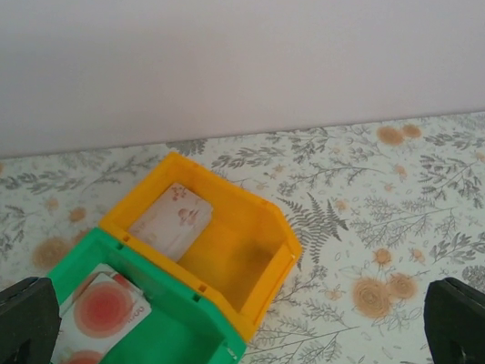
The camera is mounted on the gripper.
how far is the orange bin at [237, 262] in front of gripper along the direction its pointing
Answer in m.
0.287

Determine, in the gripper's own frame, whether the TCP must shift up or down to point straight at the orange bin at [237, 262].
down

